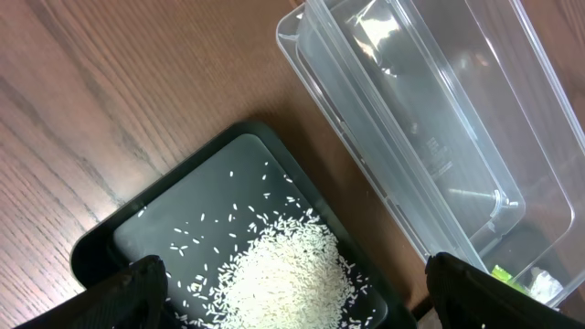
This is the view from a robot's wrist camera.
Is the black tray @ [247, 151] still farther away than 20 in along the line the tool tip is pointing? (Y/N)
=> N
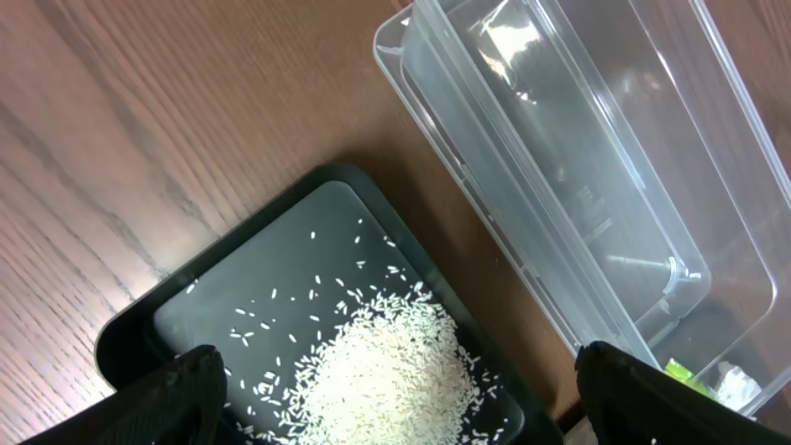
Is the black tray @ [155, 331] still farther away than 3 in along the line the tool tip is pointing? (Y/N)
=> Y
